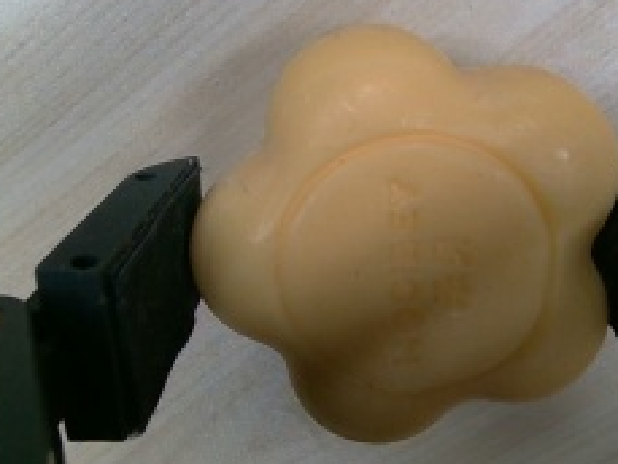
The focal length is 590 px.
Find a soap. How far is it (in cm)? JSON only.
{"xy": [392, 233], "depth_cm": 7.3}
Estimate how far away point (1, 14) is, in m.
0.106
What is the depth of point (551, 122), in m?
0.075
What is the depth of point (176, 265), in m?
0.084
